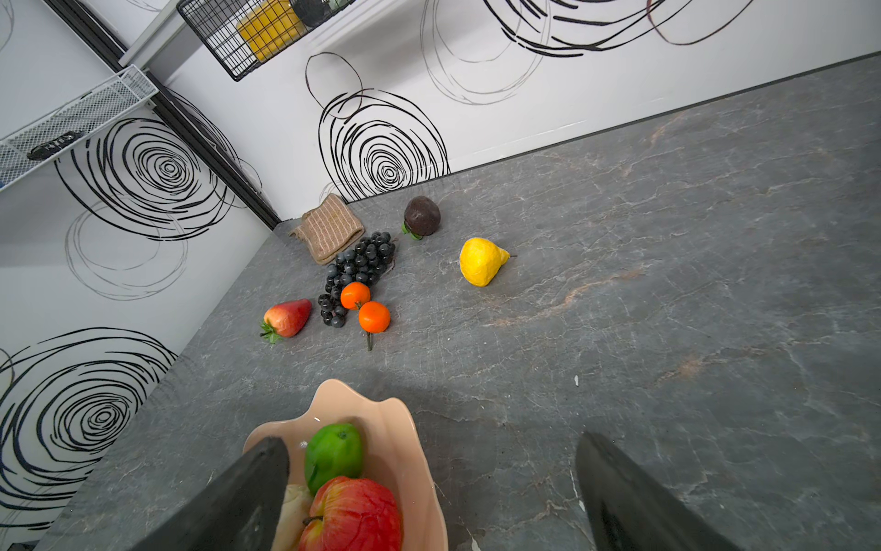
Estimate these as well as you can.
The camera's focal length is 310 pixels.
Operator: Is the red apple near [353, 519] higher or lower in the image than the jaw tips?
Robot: lower
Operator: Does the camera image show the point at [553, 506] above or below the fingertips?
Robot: below
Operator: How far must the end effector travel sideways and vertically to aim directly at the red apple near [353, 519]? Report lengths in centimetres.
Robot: 5.4 cm left, then 16.1 cm down
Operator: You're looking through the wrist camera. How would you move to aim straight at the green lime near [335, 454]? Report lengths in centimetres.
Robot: 8.0 cm left, then 16.3 cm down
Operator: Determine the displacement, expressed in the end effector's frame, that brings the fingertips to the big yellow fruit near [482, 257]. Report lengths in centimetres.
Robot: 6.5 cm right, then 6.2 cm down, then 27.4 cm forward
